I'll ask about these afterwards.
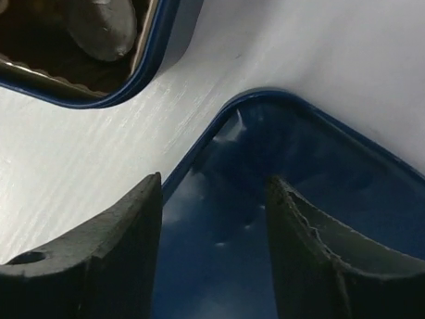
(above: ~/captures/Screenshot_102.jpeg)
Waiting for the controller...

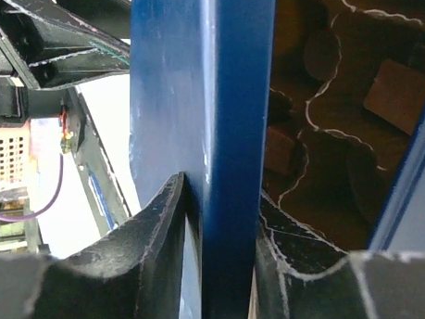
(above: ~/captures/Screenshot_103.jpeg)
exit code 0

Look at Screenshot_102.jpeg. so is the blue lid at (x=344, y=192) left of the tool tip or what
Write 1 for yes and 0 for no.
0
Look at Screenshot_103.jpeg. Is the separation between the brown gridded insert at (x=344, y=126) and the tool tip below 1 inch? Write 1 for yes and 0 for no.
0
